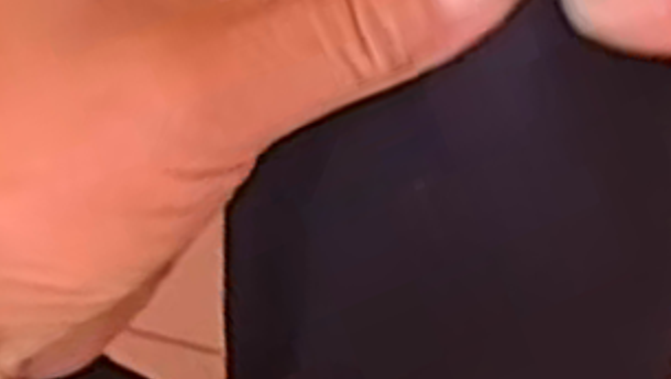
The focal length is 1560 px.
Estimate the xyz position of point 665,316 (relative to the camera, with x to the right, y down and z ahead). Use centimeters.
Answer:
(5.6, 2.2, 26.4)

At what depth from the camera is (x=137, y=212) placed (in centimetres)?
23.8

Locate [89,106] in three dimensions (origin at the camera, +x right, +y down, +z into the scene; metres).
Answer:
(-0.036, -0.012, 0.236)

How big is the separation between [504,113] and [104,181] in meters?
0.065

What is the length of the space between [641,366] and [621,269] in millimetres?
19

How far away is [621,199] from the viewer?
25.9 centimetres

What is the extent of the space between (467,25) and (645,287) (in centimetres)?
5.6

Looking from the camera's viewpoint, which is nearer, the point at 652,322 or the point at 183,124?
the point at 183,124

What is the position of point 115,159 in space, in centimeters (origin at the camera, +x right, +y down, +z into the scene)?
(-3.2, -0.4, 23.6)

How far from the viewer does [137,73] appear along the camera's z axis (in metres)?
0.237

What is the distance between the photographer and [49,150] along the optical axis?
23.6 centimetres

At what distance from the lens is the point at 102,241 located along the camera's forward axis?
24.0 cm

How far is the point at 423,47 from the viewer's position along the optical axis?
246 mm

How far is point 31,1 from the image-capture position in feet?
0.785

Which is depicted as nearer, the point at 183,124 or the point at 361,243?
the point at 183,124

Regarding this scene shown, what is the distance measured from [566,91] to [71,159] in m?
0.079

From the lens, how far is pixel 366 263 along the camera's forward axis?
0.270m

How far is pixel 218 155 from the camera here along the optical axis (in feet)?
0.793

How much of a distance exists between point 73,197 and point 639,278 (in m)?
0.094
